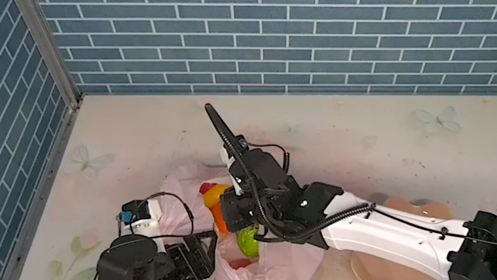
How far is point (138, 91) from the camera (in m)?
1.277
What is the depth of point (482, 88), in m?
1.270
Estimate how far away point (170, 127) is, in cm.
117.9
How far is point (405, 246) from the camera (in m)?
0.550
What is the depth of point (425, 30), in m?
1.121
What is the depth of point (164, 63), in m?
1.195
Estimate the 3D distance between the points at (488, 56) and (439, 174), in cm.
33.3
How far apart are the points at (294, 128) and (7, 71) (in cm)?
63.1
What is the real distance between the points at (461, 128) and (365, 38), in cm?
32.6
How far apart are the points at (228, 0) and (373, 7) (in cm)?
32.2
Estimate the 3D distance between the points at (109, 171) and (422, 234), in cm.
77.3
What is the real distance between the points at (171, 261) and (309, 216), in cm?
21.7
